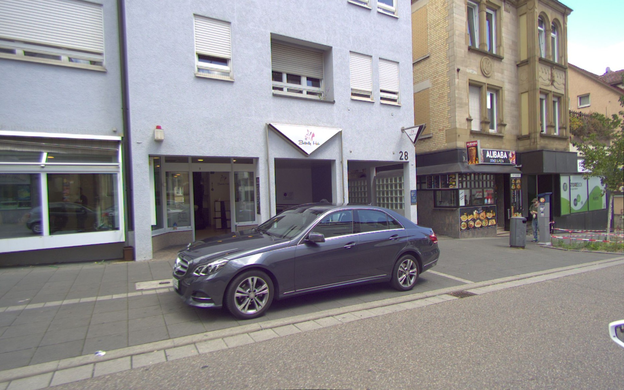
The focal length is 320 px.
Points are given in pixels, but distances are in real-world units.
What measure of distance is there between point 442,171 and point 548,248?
4392 millimetres

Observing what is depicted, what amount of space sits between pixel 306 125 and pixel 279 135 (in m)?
0.86

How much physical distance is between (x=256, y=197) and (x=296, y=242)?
456cm

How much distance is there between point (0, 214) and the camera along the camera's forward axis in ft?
20.6

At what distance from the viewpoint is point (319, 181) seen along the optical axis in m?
17.3

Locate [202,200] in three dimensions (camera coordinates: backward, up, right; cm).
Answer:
(-1522, -15, -532)

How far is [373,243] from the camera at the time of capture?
17.3 feet

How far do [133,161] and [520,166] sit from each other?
53.0ft

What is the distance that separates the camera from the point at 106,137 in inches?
289

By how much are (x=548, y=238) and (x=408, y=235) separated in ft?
31.1

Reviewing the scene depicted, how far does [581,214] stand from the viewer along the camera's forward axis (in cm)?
1909

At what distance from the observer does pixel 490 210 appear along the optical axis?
14.3m

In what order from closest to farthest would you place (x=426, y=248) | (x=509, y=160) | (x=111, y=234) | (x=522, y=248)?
(x=426, y=248)
(x=111, y=234)
(x=522, y=248)
(x=509, y=160)

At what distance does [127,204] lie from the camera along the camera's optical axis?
25.0 feet

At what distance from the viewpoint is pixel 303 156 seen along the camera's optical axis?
375 inches

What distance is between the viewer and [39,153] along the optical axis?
6.93 m

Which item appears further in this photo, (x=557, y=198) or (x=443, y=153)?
(x=557, y=198)

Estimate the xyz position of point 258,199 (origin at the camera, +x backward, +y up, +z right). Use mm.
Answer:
(-8792, -58, -1537)

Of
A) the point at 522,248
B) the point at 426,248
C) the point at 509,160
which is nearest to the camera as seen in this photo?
the point at 426,248

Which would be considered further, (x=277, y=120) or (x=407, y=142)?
(x=407, y=142)

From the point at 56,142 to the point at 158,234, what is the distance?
3.09 meters

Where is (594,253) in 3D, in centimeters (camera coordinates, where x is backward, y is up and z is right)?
(-999, -169, 874)

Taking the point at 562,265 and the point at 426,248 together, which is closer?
the point at 426,248
